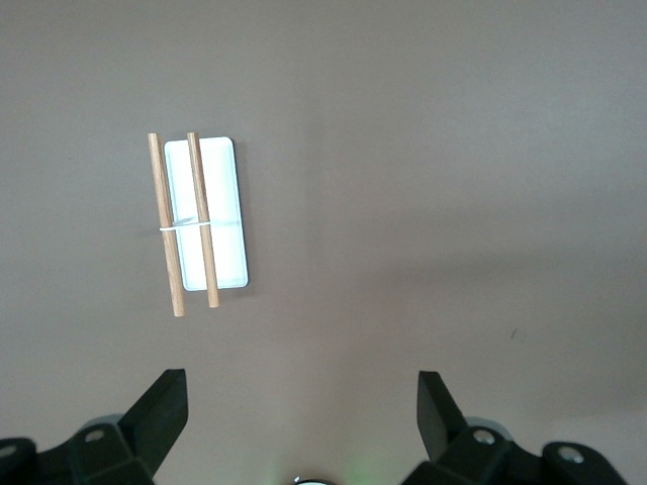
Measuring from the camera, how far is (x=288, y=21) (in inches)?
23.29

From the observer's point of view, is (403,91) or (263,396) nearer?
(403,91)

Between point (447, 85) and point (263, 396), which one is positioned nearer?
point (447, 85)

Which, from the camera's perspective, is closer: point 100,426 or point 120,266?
point 100,426

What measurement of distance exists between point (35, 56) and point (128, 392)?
566 mm

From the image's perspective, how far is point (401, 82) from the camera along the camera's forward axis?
1.995 feet

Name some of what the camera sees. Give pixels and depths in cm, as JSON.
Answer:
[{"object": "white rectangular base plate", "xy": [224, 216], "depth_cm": 63.2}]

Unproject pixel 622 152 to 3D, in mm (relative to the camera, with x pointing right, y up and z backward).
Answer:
(479, 154, -629)

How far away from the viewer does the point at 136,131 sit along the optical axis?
61.6 centimetres

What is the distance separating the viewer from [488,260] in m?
0.656

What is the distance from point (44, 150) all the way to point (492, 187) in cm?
72.2

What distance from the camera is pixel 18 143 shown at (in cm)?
61.7

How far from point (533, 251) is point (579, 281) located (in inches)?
3.95

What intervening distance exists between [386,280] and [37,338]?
0.607m

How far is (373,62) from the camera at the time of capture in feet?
1.977

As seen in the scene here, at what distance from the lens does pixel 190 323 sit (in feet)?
2.192

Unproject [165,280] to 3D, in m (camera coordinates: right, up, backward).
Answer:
(-0.271, -0.056, -0.655)

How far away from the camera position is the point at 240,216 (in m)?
0.634
